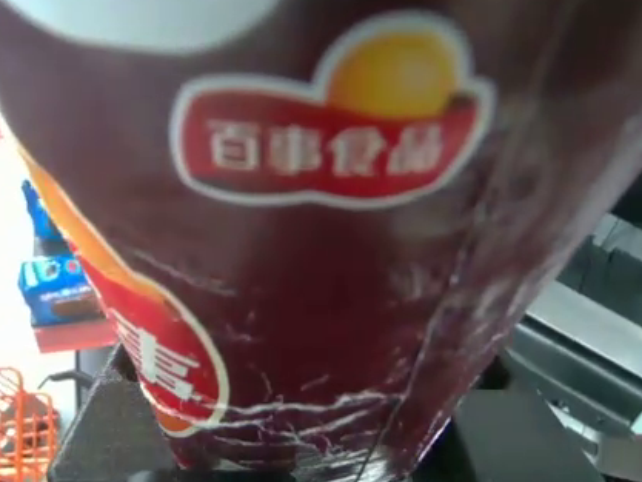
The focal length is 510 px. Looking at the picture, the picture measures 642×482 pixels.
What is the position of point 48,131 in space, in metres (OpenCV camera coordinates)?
(-0.019, -0.008, 0.034)

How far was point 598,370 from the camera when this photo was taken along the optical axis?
42.0 centimetres

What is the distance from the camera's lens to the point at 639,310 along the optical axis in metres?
0.45

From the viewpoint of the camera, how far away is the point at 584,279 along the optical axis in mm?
471

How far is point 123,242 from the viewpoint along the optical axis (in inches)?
1.56

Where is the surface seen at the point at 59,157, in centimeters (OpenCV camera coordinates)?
(-1.9, -0.6, 3.5)

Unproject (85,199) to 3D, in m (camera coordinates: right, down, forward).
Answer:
(-0.018, -0.003, 0.037)

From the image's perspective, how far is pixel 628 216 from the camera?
504 millimetres

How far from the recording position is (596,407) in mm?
417

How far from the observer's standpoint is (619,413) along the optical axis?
1.356 feet

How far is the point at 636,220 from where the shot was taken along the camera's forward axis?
1.653 ft

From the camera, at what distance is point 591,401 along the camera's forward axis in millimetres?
419
